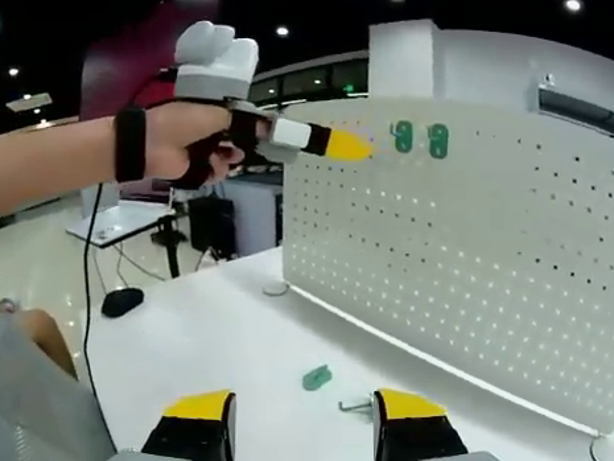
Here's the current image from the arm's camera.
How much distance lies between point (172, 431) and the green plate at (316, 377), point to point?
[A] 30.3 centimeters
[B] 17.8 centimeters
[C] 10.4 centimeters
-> A
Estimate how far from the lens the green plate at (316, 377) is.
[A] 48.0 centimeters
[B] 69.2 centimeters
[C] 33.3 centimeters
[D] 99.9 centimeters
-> C
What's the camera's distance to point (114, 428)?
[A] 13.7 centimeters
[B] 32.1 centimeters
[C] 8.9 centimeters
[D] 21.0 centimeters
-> D
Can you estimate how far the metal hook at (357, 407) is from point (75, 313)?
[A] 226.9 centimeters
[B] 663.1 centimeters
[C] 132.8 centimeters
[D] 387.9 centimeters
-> A
